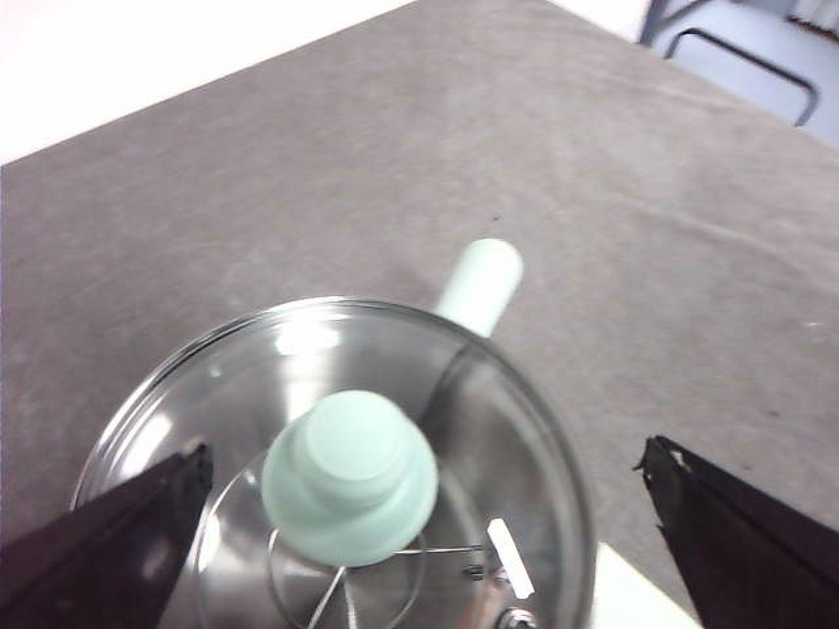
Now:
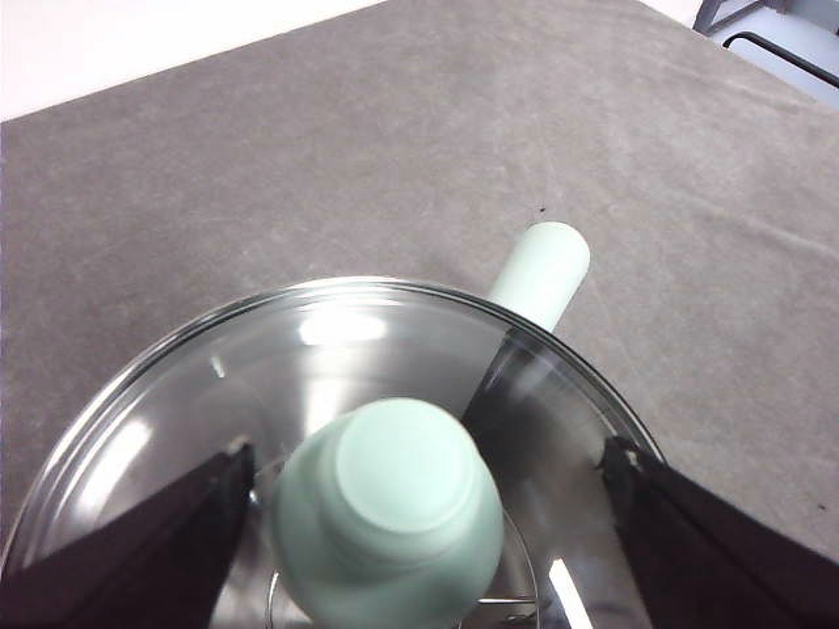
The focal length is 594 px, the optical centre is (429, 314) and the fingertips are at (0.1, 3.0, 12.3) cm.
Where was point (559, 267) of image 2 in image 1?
[490, 279]
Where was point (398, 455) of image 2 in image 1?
[350, 429]
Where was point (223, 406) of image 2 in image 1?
[222, 407]
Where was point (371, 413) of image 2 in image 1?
[330, 402]
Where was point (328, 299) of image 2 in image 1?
[298, 318]
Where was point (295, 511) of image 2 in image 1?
[280, 477]
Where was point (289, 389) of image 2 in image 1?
[272, 391]
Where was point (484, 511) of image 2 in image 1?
[414, 463]
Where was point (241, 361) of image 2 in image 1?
[233, 370]
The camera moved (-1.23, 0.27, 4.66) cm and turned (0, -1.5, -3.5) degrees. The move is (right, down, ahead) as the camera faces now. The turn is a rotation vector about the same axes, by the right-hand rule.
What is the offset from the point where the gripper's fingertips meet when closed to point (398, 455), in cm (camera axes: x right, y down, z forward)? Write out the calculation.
In image 1: (350, 429)
Lens distortion: small
Corrected for the turn = (350, 429) rotated by (0, 1.5, 3.5) degrees = (359, 424)
Shift in x = 359 - 398 = -39 px
Pixels from centre = 359 - 429 = -70 px
Depth = (focal length * move right - pixels from centre * move ahead) / shift = (594 * (-1.23) - (-70) * 4.66) / (-39) = (-730.62 - (-326.2)) / (-39) = -404.42 / (-39) = 10.4 cm
Right of the camera = (x - centre x) * depth / focal length = (398 - 429) * 10.4 / 594 = -0.5 cm
Down from the camera = (y - centre y) * depth / focal length = (455 - 314) * 10.4 / 594 = 2.5 cm
Offset = (right, down, depth) - fingertips = (-0.5, 2.5, 10.4) - (0.1, 3.0, 12.3) = (-0.6, -0.5, -1.9) cm
Would closing now pinch that exact spot? maybe
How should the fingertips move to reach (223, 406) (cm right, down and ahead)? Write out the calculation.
In image 1: (222, 407)
Lens distortion: small, but the point shifts too little to triangulate reliably
Depth ~ 16.4 cm
Right of the camera = (x - centre x) * depth / focal length = (223 - 429) * 16.4 / 594 = -5.7 cm
Down from the camera = (y - centre y) * depth / focal length = (406 - 314) * 16.4 / 594 = 2.5 cm
Offset = (right, down, depth) - fingertips = (-5.7, 2.5, 16.4) - (0.1, 3.0, 12.3) = (-5.8, -0.5, 4.1) cm
Would closing now pinch that exact spot? no
